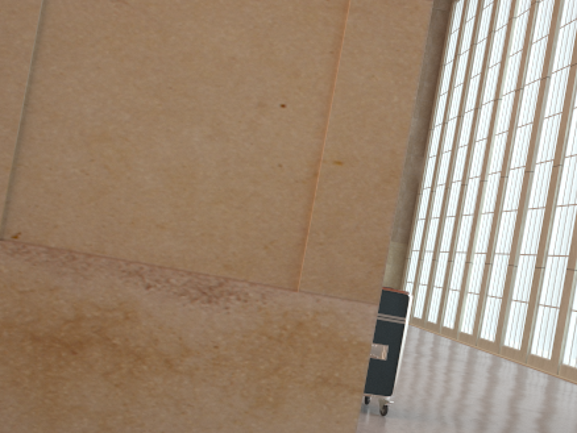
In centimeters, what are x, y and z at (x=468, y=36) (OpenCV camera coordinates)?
(894, -895, 5769)

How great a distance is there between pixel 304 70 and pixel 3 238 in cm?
222

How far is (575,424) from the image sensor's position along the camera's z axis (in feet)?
55.8

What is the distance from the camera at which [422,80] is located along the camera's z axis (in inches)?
2467

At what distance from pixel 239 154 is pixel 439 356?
70.9ft

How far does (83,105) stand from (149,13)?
0.73 metres

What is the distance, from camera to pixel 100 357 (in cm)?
753

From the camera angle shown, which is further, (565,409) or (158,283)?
(565,409)

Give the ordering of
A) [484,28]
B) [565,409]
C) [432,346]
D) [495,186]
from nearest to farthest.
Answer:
1. [565,409]
2. [432,346]
3. [495,186]
4. [484,28]

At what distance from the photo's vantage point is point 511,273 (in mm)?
41951

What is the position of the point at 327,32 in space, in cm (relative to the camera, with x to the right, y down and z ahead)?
(26, -122, 774)

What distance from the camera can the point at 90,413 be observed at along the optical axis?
752 cm

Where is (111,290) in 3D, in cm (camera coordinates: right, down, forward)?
(-113, 47, 755)

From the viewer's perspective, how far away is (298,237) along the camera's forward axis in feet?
25.2

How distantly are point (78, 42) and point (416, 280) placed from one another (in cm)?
5155

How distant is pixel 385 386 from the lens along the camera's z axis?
1391cm

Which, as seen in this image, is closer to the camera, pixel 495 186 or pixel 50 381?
pixel 50 381

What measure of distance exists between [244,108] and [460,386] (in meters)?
13.7

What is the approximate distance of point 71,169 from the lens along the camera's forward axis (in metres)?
7.57

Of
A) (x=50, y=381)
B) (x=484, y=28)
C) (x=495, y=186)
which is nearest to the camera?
(x=50, y=381)

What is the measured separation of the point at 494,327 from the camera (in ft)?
142

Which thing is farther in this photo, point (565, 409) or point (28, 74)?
point (565, 409)

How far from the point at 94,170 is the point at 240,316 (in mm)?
1325
